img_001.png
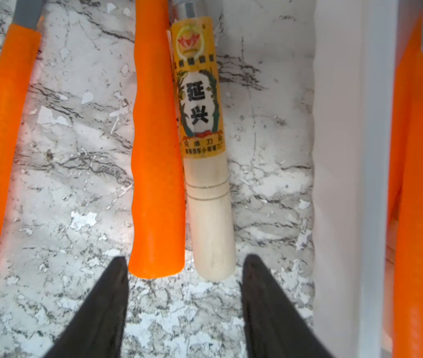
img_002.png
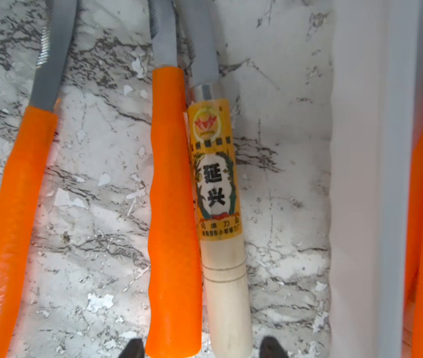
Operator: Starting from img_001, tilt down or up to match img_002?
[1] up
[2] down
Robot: [1] up
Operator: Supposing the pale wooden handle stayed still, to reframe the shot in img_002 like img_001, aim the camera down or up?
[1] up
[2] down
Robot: [2] down
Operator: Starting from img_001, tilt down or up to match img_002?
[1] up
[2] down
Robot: [1] up
